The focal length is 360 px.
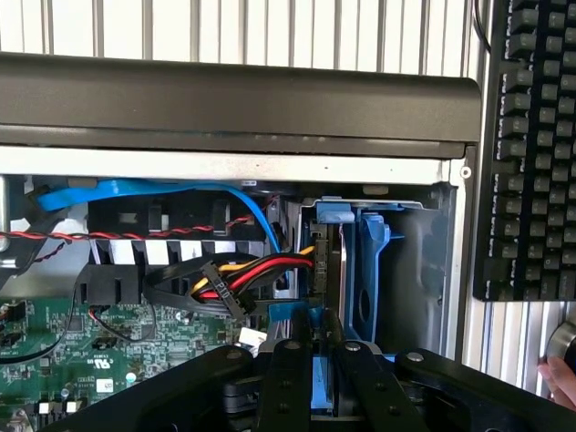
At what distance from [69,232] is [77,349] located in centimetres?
14.1

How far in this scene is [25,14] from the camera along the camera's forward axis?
29.0 cm

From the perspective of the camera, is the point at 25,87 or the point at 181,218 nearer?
the point at 25,87

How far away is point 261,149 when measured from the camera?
14.6 cm

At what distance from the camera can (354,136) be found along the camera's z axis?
14.8cm

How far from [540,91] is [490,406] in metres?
0.312

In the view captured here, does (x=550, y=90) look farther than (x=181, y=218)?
Yes

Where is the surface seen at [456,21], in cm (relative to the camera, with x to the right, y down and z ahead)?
(15.2, -17.6, 32.4)

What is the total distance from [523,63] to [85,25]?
368mm

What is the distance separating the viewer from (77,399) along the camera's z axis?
294 mm

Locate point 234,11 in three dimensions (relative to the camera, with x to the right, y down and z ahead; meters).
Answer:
(-0.046, -0.175, 0.306)

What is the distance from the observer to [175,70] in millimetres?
144

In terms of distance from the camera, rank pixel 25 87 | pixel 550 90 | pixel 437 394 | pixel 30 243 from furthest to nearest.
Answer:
1. pixel 550 90
2. pixel 30 243
3. pixel 25 87
4. pixel 437 394

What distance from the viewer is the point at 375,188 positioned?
15.8 centimetres

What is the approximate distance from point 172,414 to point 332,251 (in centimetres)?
10.6

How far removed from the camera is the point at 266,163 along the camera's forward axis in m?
0.146

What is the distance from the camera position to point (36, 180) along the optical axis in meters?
0.163

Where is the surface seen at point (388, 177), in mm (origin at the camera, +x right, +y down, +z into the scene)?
(43, -16, 152)

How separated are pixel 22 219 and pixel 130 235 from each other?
0.048 meters

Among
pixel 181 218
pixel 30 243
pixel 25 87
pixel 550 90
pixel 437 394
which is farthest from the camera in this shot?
pixel 550 90

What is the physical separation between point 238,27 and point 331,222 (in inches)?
8.97

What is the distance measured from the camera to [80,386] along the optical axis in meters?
0.297

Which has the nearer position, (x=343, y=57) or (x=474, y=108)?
(x=474, y=108)
